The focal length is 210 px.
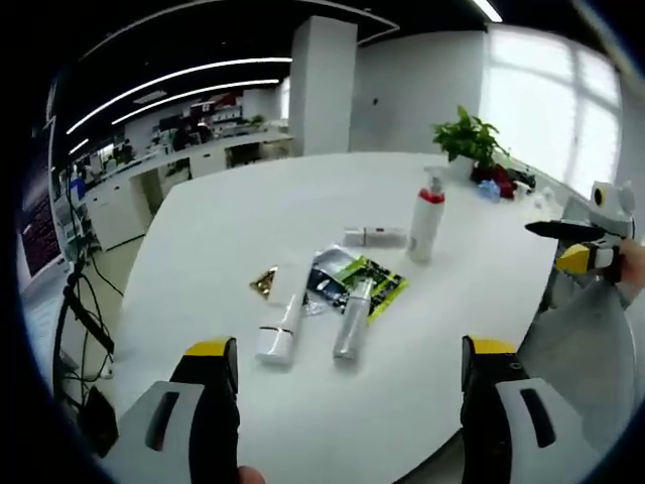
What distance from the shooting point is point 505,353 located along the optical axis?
0.068 m

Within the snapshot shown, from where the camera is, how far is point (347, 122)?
8.702ft

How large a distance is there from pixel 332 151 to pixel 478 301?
9.623ft

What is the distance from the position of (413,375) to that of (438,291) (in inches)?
6.04

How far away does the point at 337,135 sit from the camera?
8.844ft

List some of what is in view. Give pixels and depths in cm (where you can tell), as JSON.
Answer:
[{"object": "silvery tube", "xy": [352, 319], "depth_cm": 23.6}, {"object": "small white tube", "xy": [374, 237], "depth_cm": 39.7}, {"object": "dark sachet", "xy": [327, 278], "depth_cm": 32.5}, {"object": "small gold sachet", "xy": [265, 284]}, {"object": "green sachet", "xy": [377, 284]}, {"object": "wide white tube", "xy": [281, 329], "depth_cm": 22.0}]

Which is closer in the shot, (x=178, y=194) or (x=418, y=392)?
(x=418, y=392)

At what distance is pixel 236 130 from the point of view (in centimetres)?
304.9

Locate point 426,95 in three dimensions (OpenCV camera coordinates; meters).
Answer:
(1.046, -1.935, 2.036)

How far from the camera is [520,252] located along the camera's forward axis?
421 millimetres

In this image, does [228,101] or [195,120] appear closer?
[195,120]

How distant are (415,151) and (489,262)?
2609 millimetres

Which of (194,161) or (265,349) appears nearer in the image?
(265,349)

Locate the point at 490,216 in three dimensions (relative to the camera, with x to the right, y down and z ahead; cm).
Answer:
(49.1, -10.8, 58.9)

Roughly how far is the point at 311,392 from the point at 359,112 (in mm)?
3760

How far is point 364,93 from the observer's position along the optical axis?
2802 mm

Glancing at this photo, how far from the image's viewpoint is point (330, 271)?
0.339 m

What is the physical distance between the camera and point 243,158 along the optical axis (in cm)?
261.3
